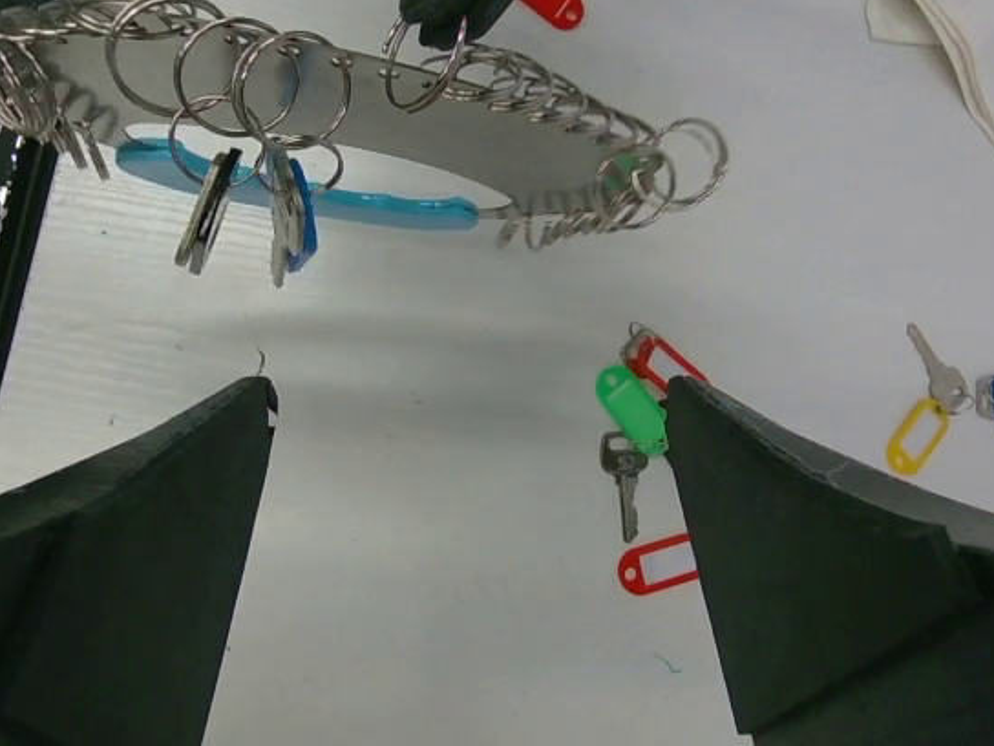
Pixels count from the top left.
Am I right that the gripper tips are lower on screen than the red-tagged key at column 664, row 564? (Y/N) N.
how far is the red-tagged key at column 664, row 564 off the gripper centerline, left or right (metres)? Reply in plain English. The left/right gap between the gripper fingers and the red-tagged key at column 664, row 564 measures 0.092 m right.
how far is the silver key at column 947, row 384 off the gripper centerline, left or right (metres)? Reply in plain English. The left/right gap between the gripper fingers and the silver key at column 947, row 384 measures 0.270 m right.
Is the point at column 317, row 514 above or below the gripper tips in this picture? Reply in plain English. The point at column 317, row 514 appears below the gripper tips in the picture.
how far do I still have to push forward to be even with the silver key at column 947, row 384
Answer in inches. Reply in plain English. Along the gripper's pointing direction, the silver key at column 947, row 384 lies ahead of the fingertips by 5.4 in.
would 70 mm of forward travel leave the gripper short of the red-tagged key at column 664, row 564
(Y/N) N
